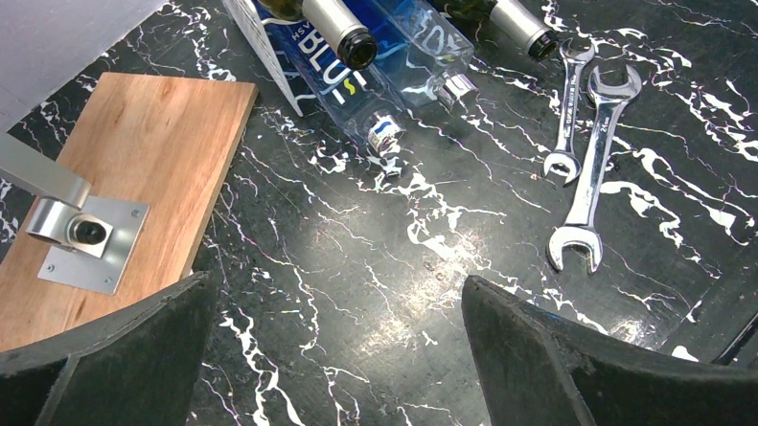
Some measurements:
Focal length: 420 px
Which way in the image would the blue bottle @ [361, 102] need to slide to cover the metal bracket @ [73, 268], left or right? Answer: left
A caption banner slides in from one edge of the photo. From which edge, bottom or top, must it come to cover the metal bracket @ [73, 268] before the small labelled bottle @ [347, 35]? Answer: bottom
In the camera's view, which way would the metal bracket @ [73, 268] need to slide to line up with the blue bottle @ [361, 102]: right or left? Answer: right
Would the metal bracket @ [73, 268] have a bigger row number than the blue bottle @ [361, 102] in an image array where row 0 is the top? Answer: yes
